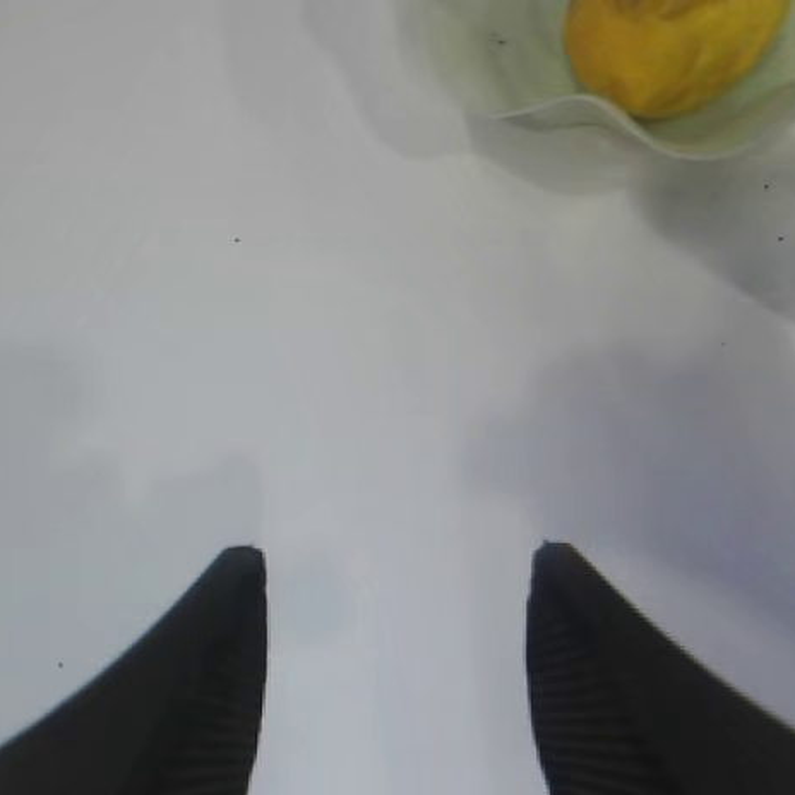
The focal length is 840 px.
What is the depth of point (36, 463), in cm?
30.4
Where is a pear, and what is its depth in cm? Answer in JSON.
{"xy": [670, 43], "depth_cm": 27.4}
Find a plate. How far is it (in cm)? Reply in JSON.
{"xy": [516, 86], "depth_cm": 32.9}
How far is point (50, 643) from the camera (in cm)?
28.0
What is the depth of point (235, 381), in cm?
30.5
